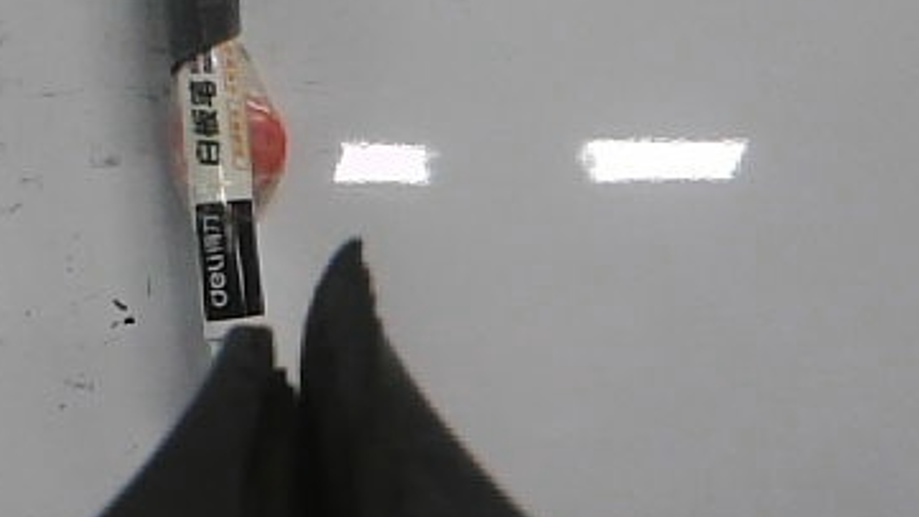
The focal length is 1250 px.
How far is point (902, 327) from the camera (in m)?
0.330
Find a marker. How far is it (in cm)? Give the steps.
Position in the image: (225, 120)
Endpoints: (174, 114), (267, 97)
Size in pixels = sqrt((267 - 174)^2 + (114 - 97)^2) = 95 px
Real size ≈ 2.4 cm
Distance from the camera = focal length * real size / size in pixels = 1250 * 2.4 / 95 = 31.6 cm
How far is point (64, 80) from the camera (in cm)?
32.1
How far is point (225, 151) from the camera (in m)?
0.295
